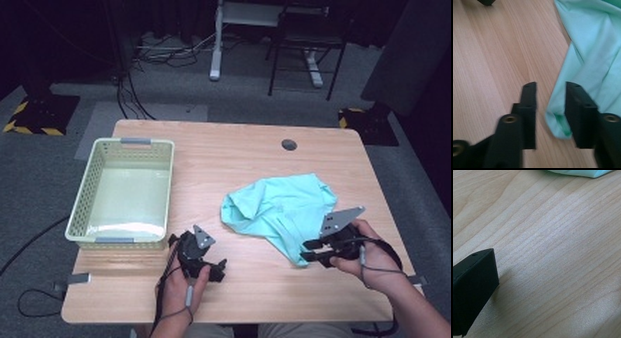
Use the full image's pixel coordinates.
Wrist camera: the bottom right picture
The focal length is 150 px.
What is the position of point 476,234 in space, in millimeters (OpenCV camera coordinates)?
(-43, -14, 117)

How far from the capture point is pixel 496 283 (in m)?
0.094

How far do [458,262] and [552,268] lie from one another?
0.063 meters

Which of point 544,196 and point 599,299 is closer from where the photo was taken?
point 599,299

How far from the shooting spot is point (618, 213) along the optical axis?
4.31 inches

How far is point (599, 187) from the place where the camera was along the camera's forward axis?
0.122 meters

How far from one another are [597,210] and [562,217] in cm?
2.8

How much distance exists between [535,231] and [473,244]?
0.044 meters

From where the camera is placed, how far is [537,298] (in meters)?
0.092

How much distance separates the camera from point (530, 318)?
0.088 m

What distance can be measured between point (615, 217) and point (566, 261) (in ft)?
0.173

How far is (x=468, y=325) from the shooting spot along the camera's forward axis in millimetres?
68

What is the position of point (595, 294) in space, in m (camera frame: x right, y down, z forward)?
(0.036, 0.025, 0.088)

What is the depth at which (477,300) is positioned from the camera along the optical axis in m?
0.072

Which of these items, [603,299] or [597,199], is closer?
[603,299]

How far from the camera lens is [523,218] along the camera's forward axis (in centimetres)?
11.8

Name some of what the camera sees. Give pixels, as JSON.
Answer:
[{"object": "cloth", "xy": [578, 172]}]

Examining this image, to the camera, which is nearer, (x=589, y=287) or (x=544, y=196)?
(x=589, y=287)
